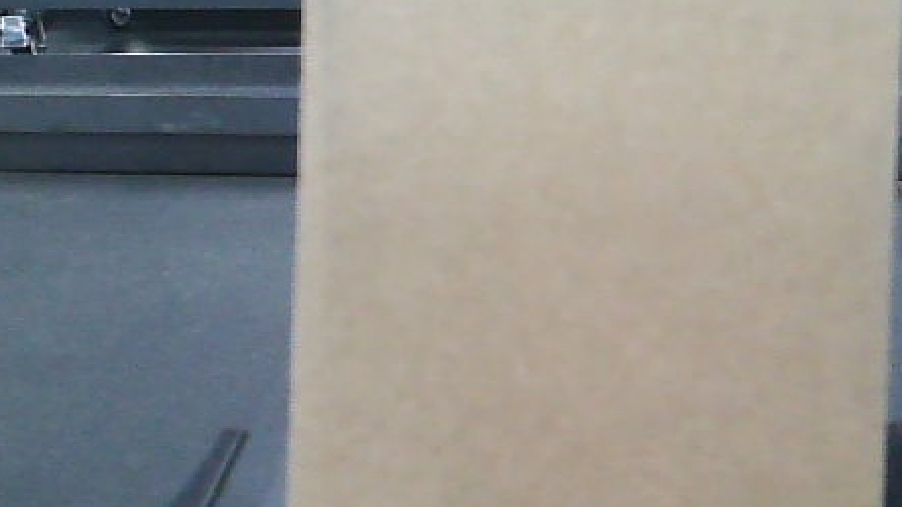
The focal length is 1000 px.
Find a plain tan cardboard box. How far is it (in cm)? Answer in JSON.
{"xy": [603, 229], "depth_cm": 7.9}
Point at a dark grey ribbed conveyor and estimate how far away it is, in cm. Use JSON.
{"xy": [76, 334], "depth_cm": 66.9}
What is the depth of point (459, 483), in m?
0.08
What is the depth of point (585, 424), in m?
0.08
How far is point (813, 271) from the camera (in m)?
0.08
